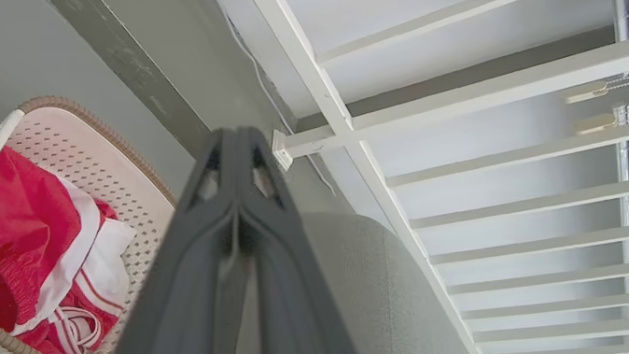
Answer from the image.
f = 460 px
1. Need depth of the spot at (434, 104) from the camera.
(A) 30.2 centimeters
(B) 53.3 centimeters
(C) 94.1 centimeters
(C) 94.1 centimeters
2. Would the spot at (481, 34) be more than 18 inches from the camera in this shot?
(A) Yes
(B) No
(A) Yes
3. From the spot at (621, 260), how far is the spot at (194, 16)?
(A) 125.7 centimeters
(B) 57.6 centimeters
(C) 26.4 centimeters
(A) 125.7 centimeters
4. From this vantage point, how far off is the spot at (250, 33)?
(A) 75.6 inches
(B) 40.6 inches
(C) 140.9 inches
(B) 40.6 inches
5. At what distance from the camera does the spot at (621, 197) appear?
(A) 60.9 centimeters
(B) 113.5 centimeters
(B) 113.5 centimeters
